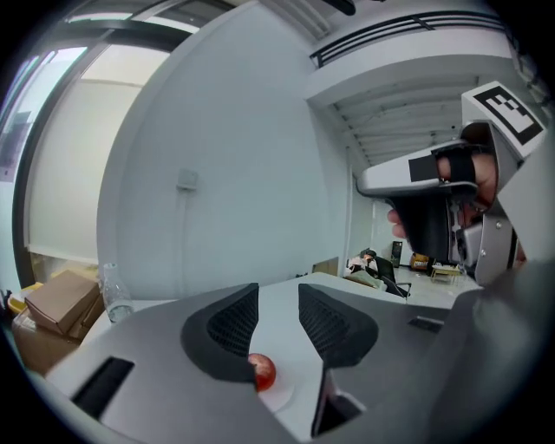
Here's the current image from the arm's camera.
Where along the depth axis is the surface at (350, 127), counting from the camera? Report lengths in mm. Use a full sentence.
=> The surface at (350, 127) sits 1606 mm from the camera.
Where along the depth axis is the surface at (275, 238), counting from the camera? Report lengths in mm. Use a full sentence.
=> The surface at (275, 238) sits 867 mm from the camera.
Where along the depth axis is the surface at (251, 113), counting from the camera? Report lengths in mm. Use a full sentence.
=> The surface at (251, 113) sits 663 mm from the camera.
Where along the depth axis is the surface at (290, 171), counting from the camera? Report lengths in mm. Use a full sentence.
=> The surface at (290, 171) sits 933 mm from the camera.
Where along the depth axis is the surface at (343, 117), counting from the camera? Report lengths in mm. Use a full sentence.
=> The surface at (343, 117) sits 1437 mm from the camera.
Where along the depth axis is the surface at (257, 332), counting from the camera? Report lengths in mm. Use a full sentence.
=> The surface at (257, 332) sits 328 mm from the camera.
